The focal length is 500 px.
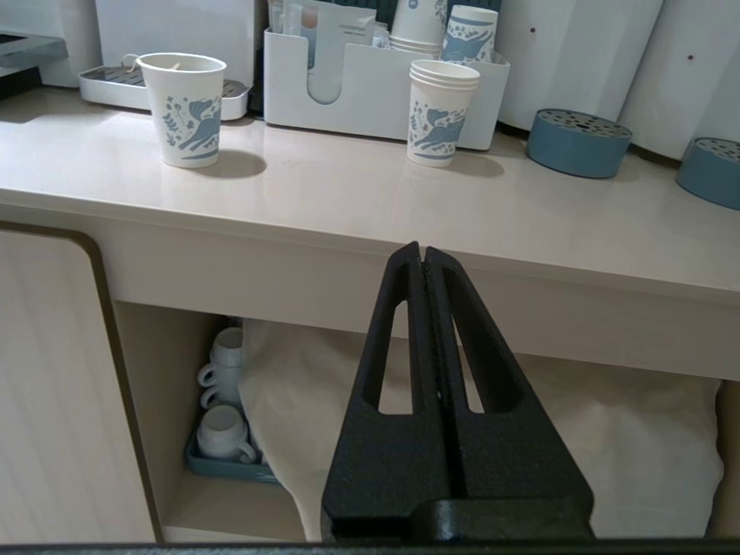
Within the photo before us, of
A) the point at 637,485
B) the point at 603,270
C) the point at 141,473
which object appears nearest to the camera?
the point at 603,270

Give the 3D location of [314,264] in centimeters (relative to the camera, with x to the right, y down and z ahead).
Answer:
(-4.6, -1.2, 43.0)

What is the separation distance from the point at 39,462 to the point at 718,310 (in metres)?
0.734

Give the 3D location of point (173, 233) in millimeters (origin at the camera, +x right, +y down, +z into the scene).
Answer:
(-162, -36, 423)

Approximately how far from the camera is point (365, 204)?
46.3 cm

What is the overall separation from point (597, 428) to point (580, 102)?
0.438m

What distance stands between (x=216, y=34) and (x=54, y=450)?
0.529 metres

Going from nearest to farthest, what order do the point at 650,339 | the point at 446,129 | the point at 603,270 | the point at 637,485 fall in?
the point at 603,270, the point at 650,339, the point at 446,129, the point at 637,485

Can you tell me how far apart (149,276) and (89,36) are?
36.8 centimetres

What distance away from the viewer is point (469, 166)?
23.16 inches

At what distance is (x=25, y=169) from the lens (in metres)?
0.439

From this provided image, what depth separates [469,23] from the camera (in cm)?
56.4

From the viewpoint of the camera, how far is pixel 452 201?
0.496 meters

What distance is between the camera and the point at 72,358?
1.637 ft

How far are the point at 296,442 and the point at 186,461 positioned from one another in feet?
0.586

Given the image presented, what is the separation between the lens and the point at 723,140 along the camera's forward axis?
0.643 m

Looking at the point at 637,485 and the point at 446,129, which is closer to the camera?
the point at 446,129

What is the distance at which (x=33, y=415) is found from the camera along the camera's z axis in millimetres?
550

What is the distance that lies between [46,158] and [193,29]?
0.873 ft

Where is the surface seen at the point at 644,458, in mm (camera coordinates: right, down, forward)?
(383, 252, 691)

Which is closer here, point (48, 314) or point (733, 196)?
point (48, 314)

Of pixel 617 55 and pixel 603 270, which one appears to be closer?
pixel 603 270

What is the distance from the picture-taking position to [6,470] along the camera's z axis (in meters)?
0.609
